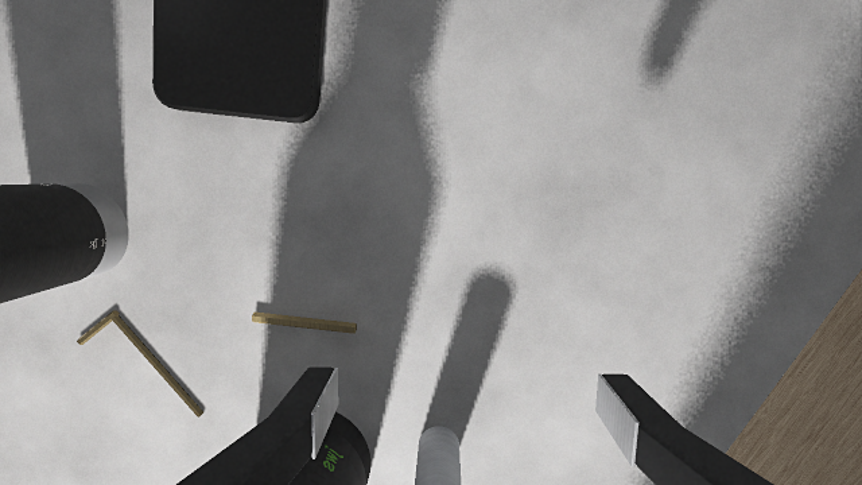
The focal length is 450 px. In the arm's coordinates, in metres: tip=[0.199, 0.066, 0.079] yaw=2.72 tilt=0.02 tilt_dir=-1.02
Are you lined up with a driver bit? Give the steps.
Driver bit: pixel (305, 322)
Spot straight below the gripper: (459, 312)
Offset right in the picture ≈ -0.075 m
Offset up in the picture ≈ -0.005 m
Picture right, in the arm's axes = (cos(yaw), sin(yaw)) = (cos(2.72), sin(2.72)) = (-0.912, 0.409)
Picture up, in the arm's axes = (-sin(yaw), cos(yaw)) = (-0.409, -0.912)
Move = offset right × picture right + offset up × picture up = -0.075 × (-0.912, 0.409) + (-0.005) × (-0.409, -0.912) = (0.070, -0.026) m
Target = tip + move = (0.199, 0.066) + (0.070, -0.026) = (0.269, 0.040) m
Length of the move = √(0.070² + (-0.026)²) = 0.075 m
Lined up (within 0.02 m)? 0.075 ≥ 0.02, so no
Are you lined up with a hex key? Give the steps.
Hex key: pixel (144, 353)
Spot straight below the gripper: (459, 312)
Offset right in the picture ≈ -0.158 m
Offset up in the picture ≈ -0.024 m
Picture right, in the arm's axes = (cos(yaw), sin(yaw)) = (cos(2.72), sin(2.72)) = (-0.912, 0.409)
Picture up, in the arm's axes = (-sin(yaw), cos(yaw)) = (-0.409, -0.912)
Move = offset right × picture right + offset up × picture up = -0.158 × (-0.912, 0.409) + (-0.024) × (-0.409, -0.912) = (0.154, -0.043) m
Target = tip + move = (0.199, 0.066) + (0.154, -0.043) = (0.353, 0.023) m
Length of the move = √(0.154² + (-0.043)²) = 0.160 m
Lined up (within 0.02 m)? 0.160 ≥ 0.02, so no
